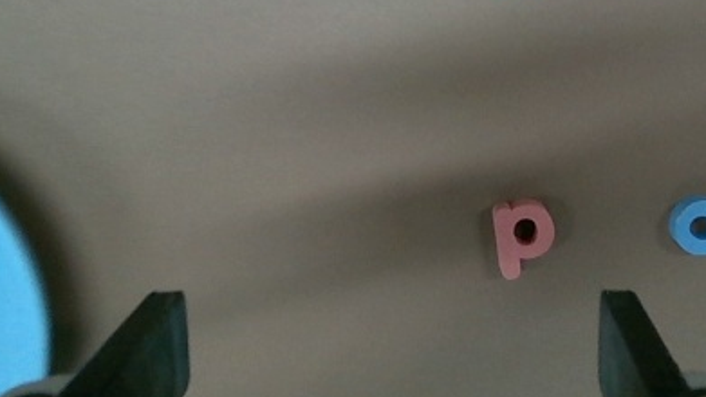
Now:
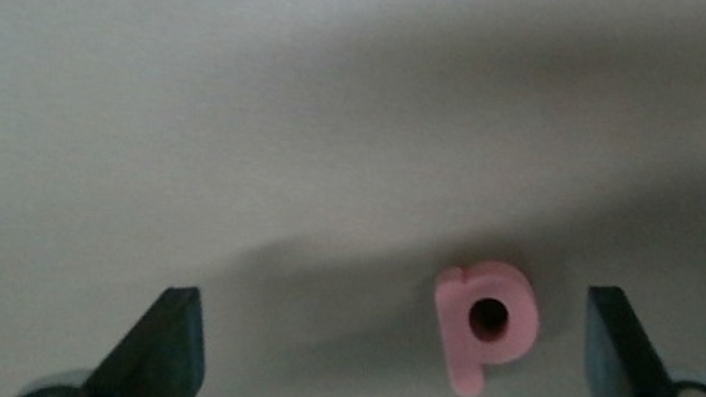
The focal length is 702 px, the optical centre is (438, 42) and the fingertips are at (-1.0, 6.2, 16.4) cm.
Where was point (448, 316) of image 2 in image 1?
[500, 230]
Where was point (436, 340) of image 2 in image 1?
[489, 242]
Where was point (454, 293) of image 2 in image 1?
[504, 215]
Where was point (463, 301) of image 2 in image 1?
[510, 220]
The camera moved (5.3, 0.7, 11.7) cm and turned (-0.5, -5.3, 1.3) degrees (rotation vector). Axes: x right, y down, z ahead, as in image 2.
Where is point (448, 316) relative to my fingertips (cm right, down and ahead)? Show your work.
In image 1: (500, 230)
Lens distortion: small
With the camera's turn undone = (500, 230) rotated by (0.5, 5.3, -1.3) degrees = (570, 224)
Shift in x = 570 - 448 = 122 px
Pixels from centre = 570 - 438 = 132 px
Depth = (focal length * move right - pixels from centre * move ahead) / shift = (702 * 5.3 - 132 * 11.7) / 122 = (3720.6 - 1544.4) / 122 = 2176.2 / 122 = 17.8 cm
Right of the camera = (x - centre x) * depth / focal length = (448 - 438) * 17.8 / 702 = 0.3 cm
Down from the camera = (y - centre y) * depth / focal length = (316 - 42) * 17.8 / 702 = 6.9 cm
Offset = (right, down, depth) - fingertips = (0.3, 6.9, 17.8) - (-1.0, 6.2, 16.4) = (1.3, 0.7, 1.4) cm
Would the fingertips close on that exact spot? maybe
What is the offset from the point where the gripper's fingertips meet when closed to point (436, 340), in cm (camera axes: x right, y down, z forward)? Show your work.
In image 1: (489, 242)
Lens distortion: small
With the camera's turn undone = (489, 242) rotated by (0.5, 5.3, -1.3) degrees = (559, 236)
Shift in x = 559 - 436 = 123 px
Pixels from centre = 559 - 438 = 121 px
Depth = (focal length * move right - pixels from centre * move ahead) / shift = (702 * 5.3 - 121 * 11.7) / 123 = (3720.6 - 1415.7) / 123 = 2304.9 / 123 = 18.7 cm
Right of the camera = (x - centre x) * depth / focal length = (436 - 438) * 18.7 / 702 = -0.1 cm
Down from the camera = (y - centre y) * depth / focal length = (340 - 42) * 18.7 / 702 = 7.9 cm
Offset = (right, down, depth) - fingertips = (-0.1, 7.9, 18.7) - (-1.0, 6.2, 16.4) = (0.9, 1.7, 2.3) cm
Would the fingertips close on that exact spot? no
